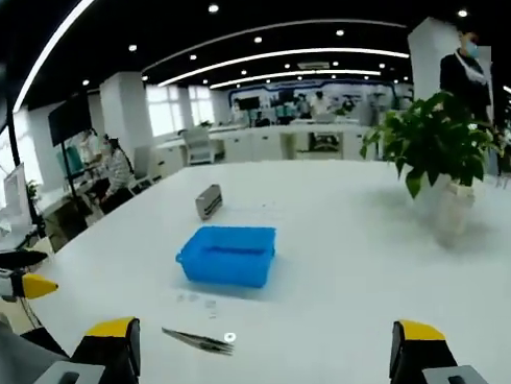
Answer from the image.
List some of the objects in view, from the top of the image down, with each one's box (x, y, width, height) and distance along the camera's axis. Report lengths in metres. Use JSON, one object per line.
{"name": "black computer monitor", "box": [278, 89, 16, 15], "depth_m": 4.571}
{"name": "gray stapler", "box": [196, 185, 26, 35], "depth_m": 0.567}
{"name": "blue plastic box", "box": [176, 226, 99, 62], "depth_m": 0.327}
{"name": "metal tweezers", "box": [162, 328, 72, 28], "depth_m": 0.249}

